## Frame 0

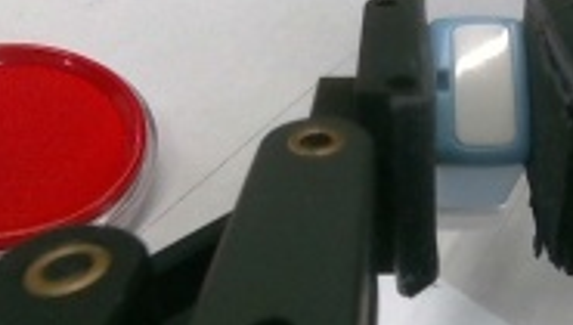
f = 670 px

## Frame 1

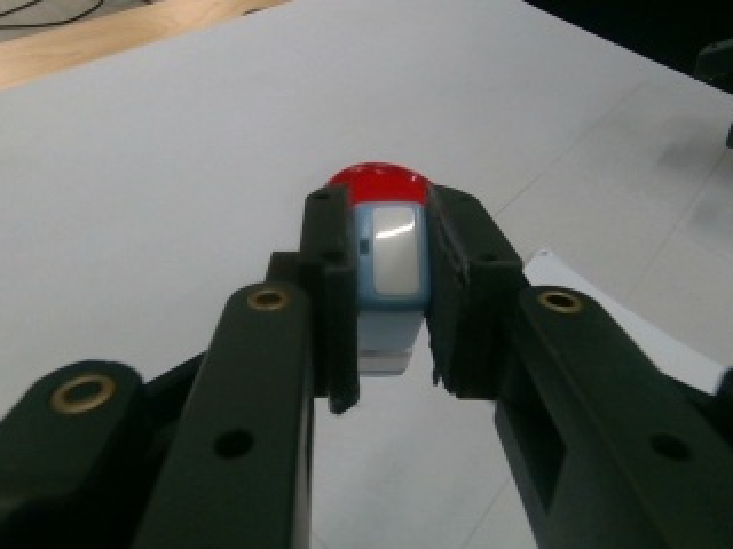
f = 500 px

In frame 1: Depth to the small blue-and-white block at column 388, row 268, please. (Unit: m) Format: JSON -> {"estimate_m": 0.105}
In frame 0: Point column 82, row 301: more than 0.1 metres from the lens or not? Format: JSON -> {"estimate": false}
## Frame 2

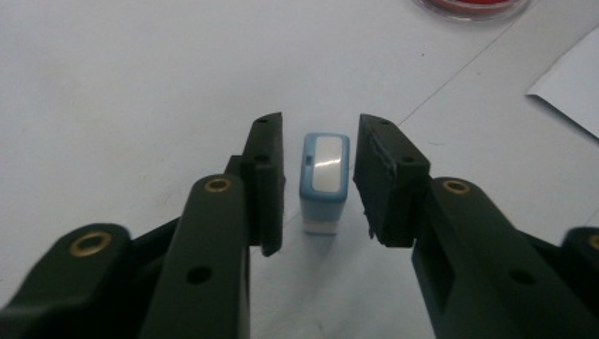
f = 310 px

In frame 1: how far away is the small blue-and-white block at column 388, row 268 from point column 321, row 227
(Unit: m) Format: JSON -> {"estimate_m": 0.017}
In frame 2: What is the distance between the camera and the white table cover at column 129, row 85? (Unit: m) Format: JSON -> {"estimate_m": 0.177}
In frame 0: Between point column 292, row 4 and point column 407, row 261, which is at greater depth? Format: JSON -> {"estimate": "point column 292, row 4"}
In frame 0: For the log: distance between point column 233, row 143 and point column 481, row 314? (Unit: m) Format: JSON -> {"estimate_m": 0.102}
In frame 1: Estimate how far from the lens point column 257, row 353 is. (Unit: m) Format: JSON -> {"estimate_m": 0.067}
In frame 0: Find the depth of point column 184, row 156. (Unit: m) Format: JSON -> {"estimate_m": 0.237}
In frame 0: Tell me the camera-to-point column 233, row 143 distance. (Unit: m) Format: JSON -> {"estimate_m": 0.244}
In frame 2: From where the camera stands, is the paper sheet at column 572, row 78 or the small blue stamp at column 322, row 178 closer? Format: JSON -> {"estimate": "small blue stamp"}
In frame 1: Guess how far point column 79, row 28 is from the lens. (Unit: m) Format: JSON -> {"estimate_m": 0.405}
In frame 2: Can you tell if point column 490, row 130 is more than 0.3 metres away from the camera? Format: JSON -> {"estimate": false}
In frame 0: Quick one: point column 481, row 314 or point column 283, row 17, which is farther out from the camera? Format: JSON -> {"estimate": "point column 283, row 17"}
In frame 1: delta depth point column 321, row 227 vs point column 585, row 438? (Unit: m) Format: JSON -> {"estimate_m": 0.040}
